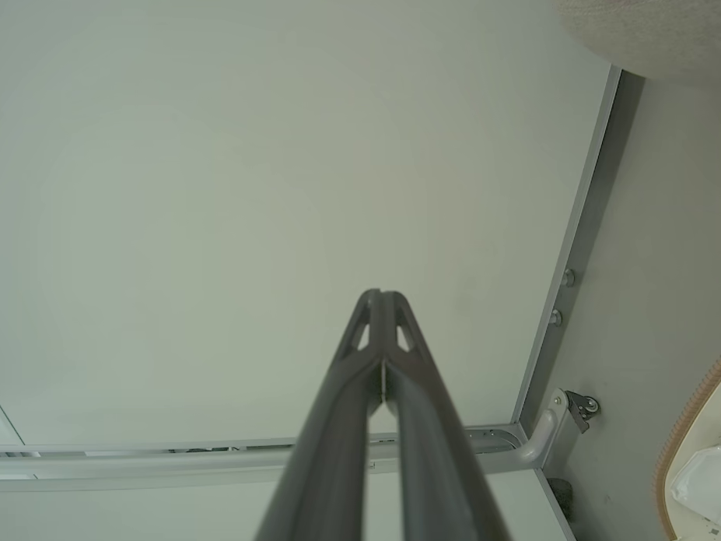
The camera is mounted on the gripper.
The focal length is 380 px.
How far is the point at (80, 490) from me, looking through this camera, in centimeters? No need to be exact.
Maybe 74 cm.

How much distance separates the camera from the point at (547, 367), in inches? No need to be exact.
Approximately 36 in.

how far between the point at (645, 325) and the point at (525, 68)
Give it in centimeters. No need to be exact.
About 45 cm.

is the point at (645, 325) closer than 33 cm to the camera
no

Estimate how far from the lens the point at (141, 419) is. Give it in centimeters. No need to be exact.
Estimated at 83 cm.

